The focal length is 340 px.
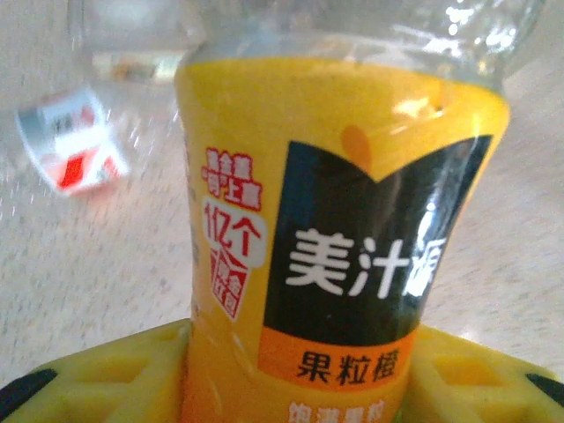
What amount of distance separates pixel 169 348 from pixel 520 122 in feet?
1.345

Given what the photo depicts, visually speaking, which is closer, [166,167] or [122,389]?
[122,389]

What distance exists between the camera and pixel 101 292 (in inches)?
9.96

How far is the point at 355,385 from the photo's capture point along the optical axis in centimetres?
5.7

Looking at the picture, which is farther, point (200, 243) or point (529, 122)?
point (529, 122)

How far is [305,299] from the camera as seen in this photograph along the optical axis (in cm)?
5.4

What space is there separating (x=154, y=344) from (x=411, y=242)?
5.7 cm

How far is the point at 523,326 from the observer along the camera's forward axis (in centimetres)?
28.6

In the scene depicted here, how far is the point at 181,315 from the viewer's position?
255mm

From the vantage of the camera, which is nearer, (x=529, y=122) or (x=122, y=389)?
(x=122, y=389)

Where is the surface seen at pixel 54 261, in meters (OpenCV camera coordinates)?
(-0.171, 0.038, 0.256)

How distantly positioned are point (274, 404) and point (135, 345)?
3.5cm

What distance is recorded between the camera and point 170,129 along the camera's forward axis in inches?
11.85

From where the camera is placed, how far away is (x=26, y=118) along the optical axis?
0.221 metres

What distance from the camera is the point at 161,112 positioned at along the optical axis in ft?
1.001

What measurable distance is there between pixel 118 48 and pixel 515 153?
1.237ft

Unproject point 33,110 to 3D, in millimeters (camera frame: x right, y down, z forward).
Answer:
(-164, -66, 224)

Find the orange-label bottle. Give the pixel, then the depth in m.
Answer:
[344,220], 0.052 m
